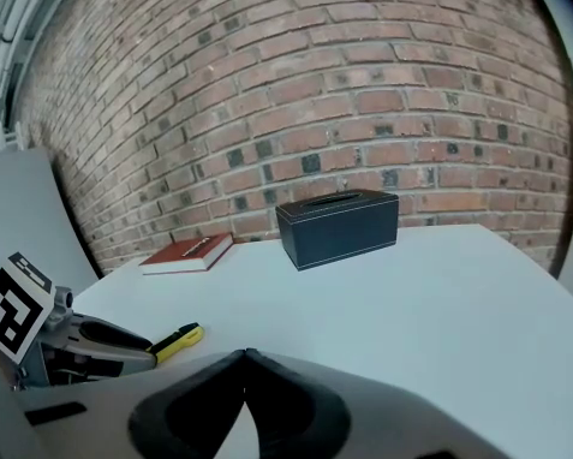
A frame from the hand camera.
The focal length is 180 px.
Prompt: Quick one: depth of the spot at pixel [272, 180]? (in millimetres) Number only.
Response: 450

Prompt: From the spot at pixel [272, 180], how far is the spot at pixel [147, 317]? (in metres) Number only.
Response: 0.405

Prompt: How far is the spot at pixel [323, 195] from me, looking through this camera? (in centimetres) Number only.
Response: 40.6

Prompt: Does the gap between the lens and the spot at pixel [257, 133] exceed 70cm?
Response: no

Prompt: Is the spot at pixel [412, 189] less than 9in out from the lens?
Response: no

